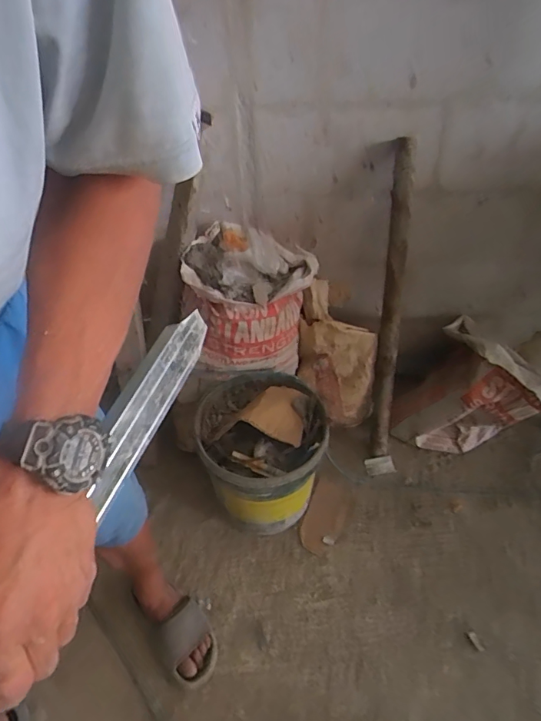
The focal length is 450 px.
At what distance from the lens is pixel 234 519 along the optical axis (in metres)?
1.20

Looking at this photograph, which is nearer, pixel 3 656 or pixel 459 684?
pixel 3 656

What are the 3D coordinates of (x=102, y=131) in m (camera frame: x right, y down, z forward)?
(-0.100, -0.136, 0.265)

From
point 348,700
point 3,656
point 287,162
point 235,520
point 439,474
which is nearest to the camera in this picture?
point 3,656

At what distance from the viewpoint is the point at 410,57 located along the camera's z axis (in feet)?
3.19

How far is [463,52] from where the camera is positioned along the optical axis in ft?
2.96

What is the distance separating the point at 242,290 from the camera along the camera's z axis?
1007 millimetres

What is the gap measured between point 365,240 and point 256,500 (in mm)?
739

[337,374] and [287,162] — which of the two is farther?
[337,374]

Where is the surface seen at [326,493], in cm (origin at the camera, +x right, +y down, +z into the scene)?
(15.4, 36.8, 123.5)

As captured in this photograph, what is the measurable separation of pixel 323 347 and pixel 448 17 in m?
0.75

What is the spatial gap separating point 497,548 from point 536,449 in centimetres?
38.4

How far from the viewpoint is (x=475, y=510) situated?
1.22 metres

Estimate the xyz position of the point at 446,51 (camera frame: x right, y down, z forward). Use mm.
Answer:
(365, -640, 925)

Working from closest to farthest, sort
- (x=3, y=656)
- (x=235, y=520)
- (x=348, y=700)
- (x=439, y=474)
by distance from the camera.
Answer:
(x=3, y=656) → (x=348, y=700) → (x=235, y=520) → (x=439, y=474)

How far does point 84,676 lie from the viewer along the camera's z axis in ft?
3.12

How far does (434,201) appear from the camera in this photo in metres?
1.14

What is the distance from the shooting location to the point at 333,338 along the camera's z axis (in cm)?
116.4

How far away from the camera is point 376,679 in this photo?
95.0cm

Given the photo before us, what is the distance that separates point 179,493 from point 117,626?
371 mm

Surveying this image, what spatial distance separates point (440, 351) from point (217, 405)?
0.94 metres

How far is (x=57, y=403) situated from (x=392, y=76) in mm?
1073

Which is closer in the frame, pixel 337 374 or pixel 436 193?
pixel 436 193
